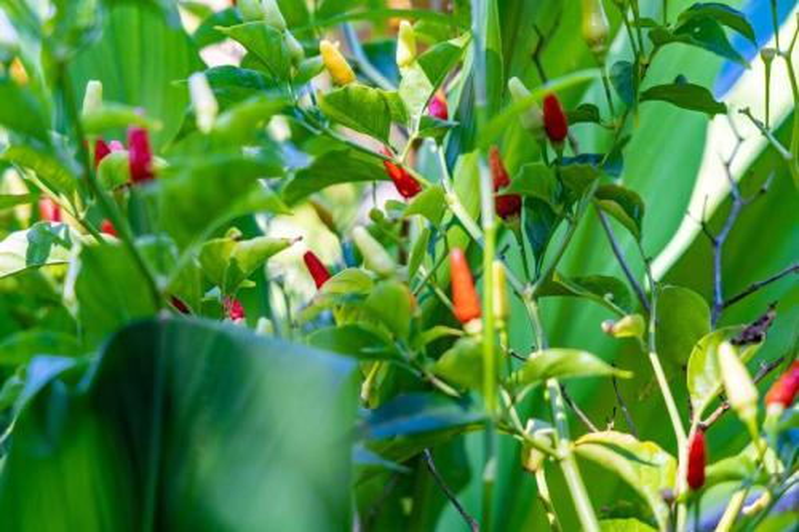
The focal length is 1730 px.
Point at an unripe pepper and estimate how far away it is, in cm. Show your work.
Location: (462, 288)
Opposite edges: (454, 248), (469, 323)
Size in pixels = √((469 − 454)² + (323 − 248)²) = 76 px
Real size ≈ 2.7 cm
Distance from the camera = focal length × real size / size in pixels = 1730 × 2.7 / 76 = 61.5 cm
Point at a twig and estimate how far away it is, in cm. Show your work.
Location: (622, 259)
Opposite edges: (595, 203), (647, 310)
Size in pixels = √((647 − 595)² + (310 − 203)²) = 119 px
Real size ≈ 5.2 cm
Distance from the camera = focal length × real size / size in pixels = 1730 × 5.2 / 119 = 75.6 cm
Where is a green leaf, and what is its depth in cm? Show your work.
Location: (563, 366)
Opposite edges: (513, 373), (627, 371)
Size in pixels = √((627 − 513)² + (373 − 371)²) = 114 px
Real size ≈ 3.9 cm
Distance from the camera = focal length × real size / size in pixels = 1730 × 3.9 / 114 = 59.2 cm
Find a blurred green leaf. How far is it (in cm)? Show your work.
Location: (633, 465)
Opposite edges: (585, 435), (668, 508)
Size in pixels = √((668 − 585)² + (508 − 435)²) = 111 px
Real size ≈ 4.1 cm
Distance from the camera = focal length × real size / size in pixels = 1730 × 4.1 / 111 = 63.9 cm
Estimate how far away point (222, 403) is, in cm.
55.9
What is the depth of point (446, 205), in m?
0.69
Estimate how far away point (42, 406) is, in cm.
58.2
